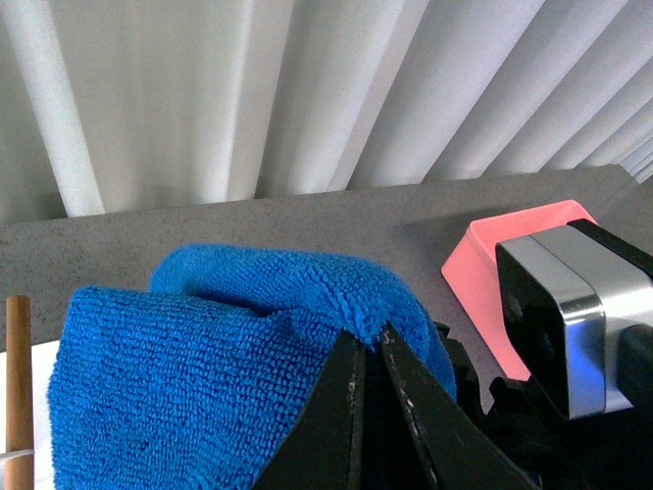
Query: How much further away from here is point 66,132 than point 349,298, in mm?
Result: About 305 millimeters.
Query: depth of point 449,194
(Unit: mm)
Result: Close to 744 millimeters.
Query: For this image, is the camera closer to point 445,169 or not, when compared with point 463,49? (yes/no)
Result: No.
Query: From the camera's point of view, which is nearer: point 301,150 or point 16,275?
Result: Point 16,275 is nearer the lens.
Query: Any idea how far point 445,169 is from point 349,298, in mm?
Result: Roughly 736 millimeters.
